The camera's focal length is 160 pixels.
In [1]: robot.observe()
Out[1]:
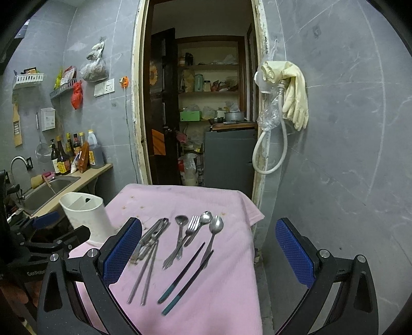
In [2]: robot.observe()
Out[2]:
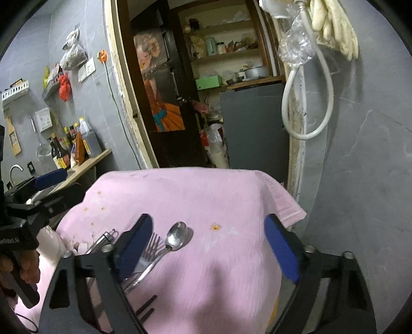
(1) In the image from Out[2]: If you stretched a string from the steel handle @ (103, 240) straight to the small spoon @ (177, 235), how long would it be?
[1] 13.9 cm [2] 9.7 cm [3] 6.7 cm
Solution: 1
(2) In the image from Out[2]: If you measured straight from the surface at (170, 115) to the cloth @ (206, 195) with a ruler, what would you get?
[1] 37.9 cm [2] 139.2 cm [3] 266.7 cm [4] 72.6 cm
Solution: 2
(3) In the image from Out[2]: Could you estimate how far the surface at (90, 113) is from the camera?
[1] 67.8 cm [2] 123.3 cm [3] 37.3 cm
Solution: 1
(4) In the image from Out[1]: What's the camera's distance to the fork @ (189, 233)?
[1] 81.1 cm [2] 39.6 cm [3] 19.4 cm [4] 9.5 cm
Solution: 2
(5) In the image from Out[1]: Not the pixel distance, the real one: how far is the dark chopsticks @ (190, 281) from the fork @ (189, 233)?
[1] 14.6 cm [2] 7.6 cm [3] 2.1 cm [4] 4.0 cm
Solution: 1
